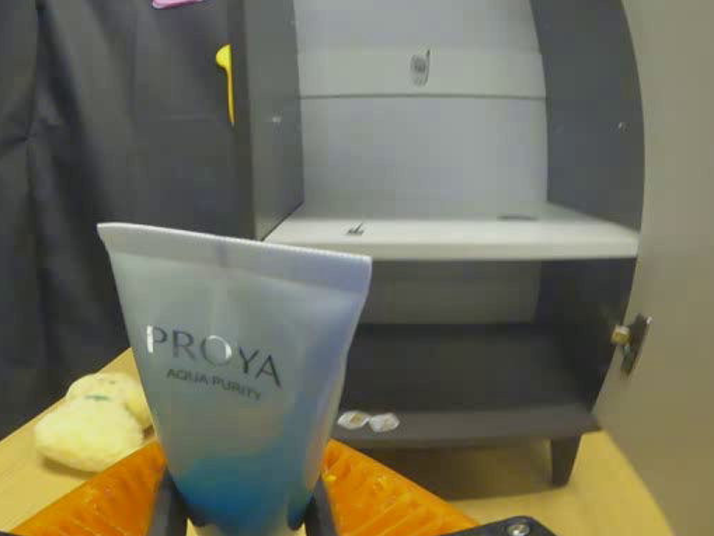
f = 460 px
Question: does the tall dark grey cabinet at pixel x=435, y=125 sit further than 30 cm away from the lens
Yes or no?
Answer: Yes

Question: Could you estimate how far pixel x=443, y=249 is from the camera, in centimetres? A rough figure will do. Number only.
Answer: 37

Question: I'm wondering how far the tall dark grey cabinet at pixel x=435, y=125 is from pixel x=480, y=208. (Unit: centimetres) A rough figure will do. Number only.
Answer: 14

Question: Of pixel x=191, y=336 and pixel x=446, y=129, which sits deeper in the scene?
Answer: pixel x=446, y=129

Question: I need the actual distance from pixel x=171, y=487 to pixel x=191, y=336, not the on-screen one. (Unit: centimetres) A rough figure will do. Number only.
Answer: 6

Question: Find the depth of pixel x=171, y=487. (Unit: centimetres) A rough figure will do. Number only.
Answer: 10

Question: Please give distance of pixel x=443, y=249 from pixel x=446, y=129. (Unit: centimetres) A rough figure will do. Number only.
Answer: 30

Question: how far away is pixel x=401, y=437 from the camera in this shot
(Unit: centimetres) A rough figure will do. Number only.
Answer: 38

